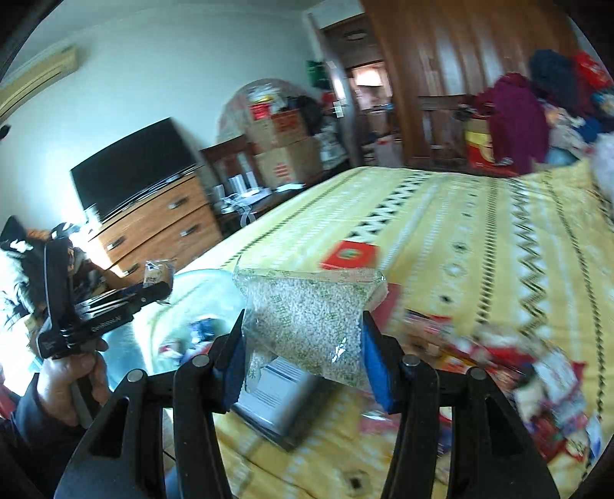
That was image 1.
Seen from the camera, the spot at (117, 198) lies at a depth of 1.02 meters.
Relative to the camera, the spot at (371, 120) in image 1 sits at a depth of 3.90 meters.
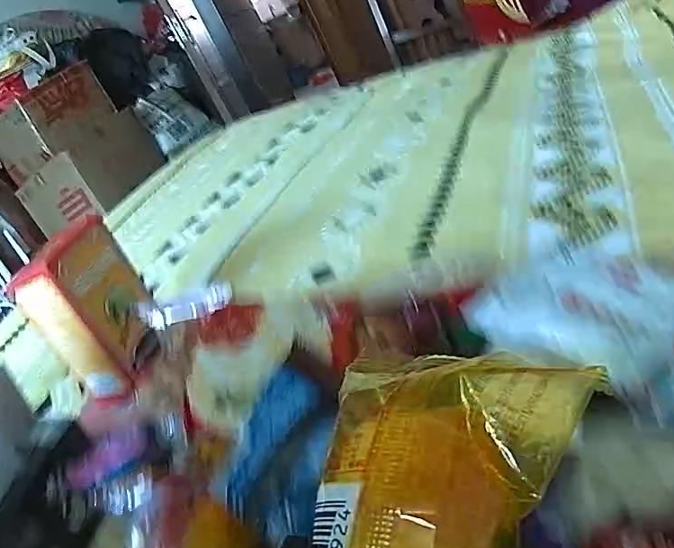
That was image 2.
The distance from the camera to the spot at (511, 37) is 1.48 meters.
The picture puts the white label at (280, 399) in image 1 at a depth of 0.22 meters.
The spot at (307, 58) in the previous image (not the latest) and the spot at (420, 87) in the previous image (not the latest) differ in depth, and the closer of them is the spot at (420, 87) in the previous image (not the latest).
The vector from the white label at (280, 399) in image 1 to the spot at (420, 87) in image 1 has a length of 2.13 meters.
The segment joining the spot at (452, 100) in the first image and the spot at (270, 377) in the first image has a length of 2.00 meters.
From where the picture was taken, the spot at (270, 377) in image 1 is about 0.24 meters away.
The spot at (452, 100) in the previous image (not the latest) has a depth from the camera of 1.23 meters.
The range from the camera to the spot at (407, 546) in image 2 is 0.09 meters.
